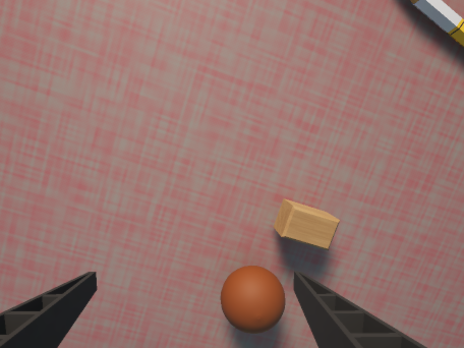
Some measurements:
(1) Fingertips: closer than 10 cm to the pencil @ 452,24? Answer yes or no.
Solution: No
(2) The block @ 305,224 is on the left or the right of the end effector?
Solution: Right
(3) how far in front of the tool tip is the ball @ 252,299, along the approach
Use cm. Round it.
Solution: Approx. 2 cm
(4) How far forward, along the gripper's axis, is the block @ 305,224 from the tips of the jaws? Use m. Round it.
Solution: Approx. 0.03 m
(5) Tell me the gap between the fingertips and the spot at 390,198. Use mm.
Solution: Approx. 143 mm
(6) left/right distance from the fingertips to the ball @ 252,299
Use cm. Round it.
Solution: 3 cm to the right
